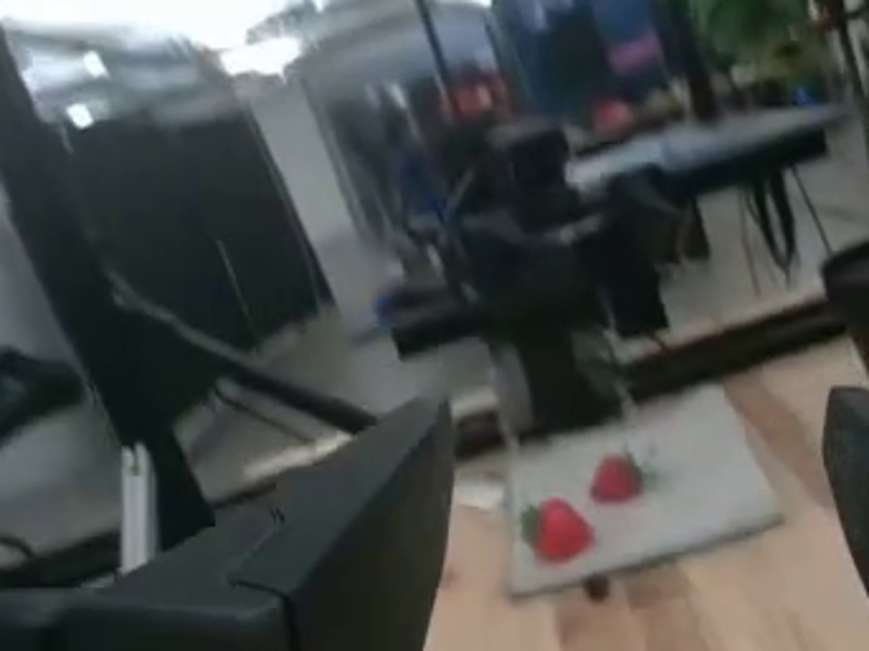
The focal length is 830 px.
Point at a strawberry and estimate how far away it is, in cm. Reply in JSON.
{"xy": [556, 530], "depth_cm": 52.1}
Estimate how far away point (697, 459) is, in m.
0.586
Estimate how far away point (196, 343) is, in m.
0.717
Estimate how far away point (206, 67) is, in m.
4.415
